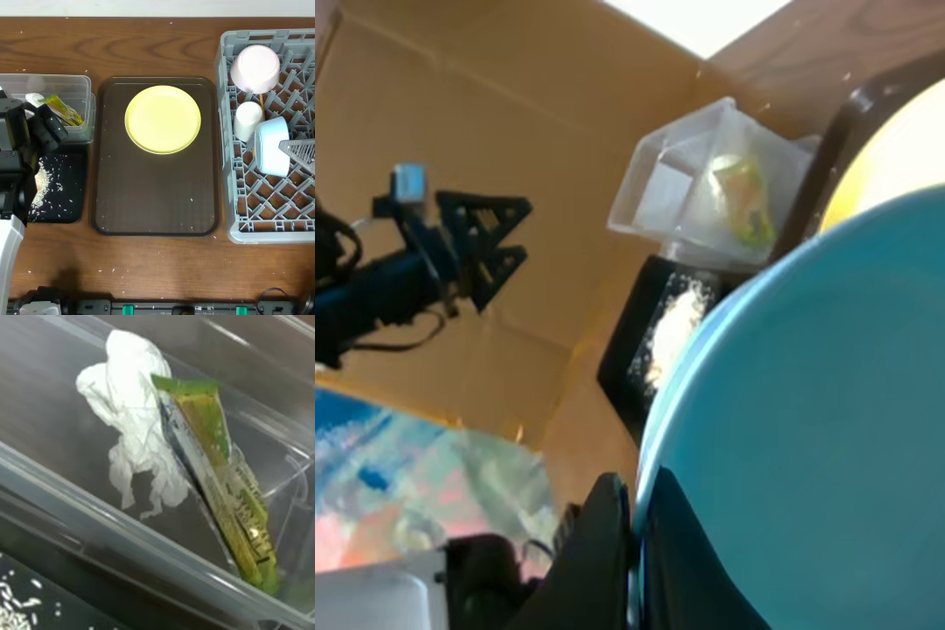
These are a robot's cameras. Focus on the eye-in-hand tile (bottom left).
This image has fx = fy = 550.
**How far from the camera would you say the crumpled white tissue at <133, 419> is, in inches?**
The crumpled white tissue at <133, 419> sits about 12.0 inches away.

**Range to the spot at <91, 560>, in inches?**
12.0 inches or so.

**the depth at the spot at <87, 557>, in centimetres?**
30.6 centimetres.

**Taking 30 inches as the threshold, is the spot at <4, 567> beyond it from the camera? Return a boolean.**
False

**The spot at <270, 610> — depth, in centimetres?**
It's roughly 22.5 centimetres from the lens.

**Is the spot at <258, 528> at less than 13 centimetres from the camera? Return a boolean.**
False

